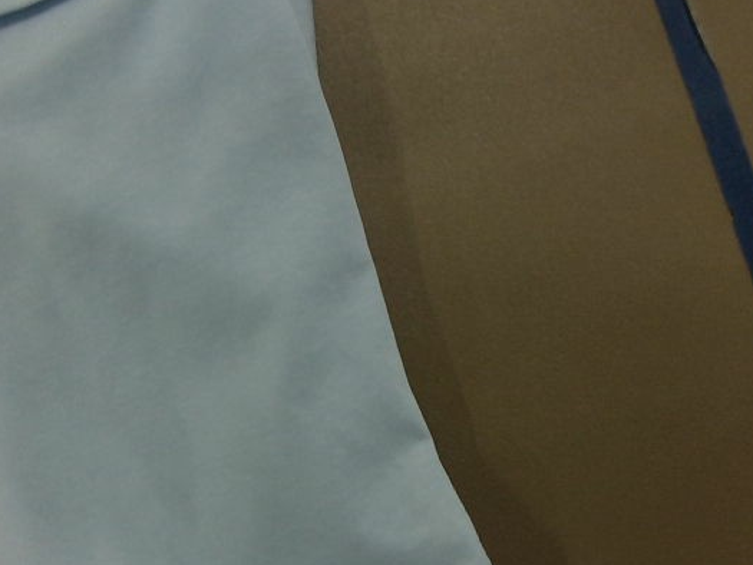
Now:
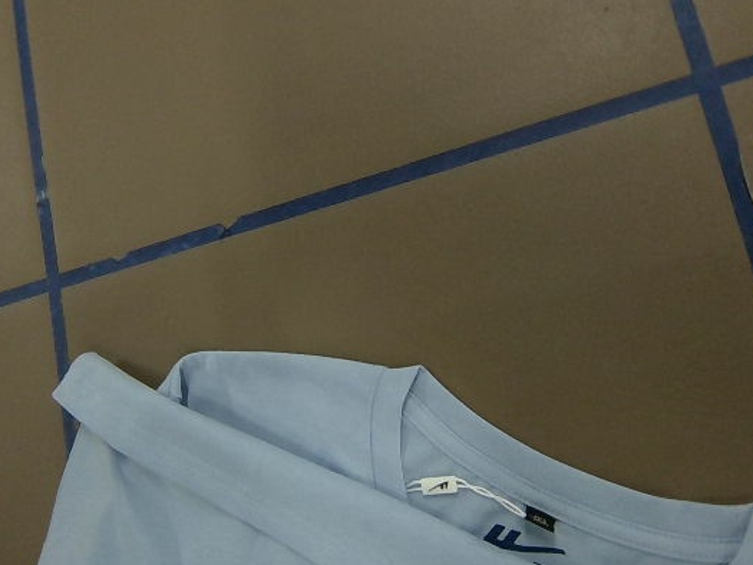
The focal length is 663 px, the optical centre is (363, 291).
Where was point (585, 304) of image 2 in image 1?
[447, 205]
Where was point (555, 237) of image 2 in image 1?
[395, 95]
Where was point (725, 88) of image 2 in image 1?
out of view
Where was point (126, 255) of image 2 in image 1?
out of view
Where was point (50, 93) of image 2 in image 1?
out of view
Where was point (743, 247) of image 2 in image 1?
[690, 101]
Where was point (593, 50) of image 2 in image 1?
out of view
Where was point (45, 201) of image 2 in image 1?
out of view
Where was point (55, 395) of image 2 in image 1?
out of view
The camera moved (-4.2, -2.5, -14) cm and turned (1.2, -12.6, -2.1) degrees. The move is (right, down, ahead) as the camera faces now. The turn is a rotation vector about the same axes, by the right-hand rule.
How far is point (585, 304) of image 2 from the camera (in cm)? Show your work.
In image 1: (447, 205)
Lens distortion: small
Corrected for the turn = (447, 205) rotated by (-1.2, 12.6, 2.1) degrees = (605, 221)
Parallax in y = 221 - 304 = -83 px
Pixels from centre = 221 - 291 = -70 px
Depth = (focal length · move down - pixels from centre · move ahead) / parallax = (663 · (-2.5) - (-70) · (-14)) / (-83) = (-1657.5 - 980) / (-83) = -2637.5 / (-83) = 31.8 cm
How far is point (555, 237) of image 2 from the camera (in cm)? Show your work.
In image 1: (395, 95)
Lens distortion: small
Corrected for the turn = (395, 95) rotated by (-1.2, 12.6, 2.1) degrees = (552, 107)
Parallax in y = 107 - 237 = -130 px
Pixels from centre = 107 - 291 = -184 px
Depth = (focal length · move down - pixels from centre · move ahead) / parallax = (663 · (-2.5) - (-184) · (-14)) / (-130) = (-1657.5 - 2576) / (-130) = -4233.5 / (-130) = 32.6 cm
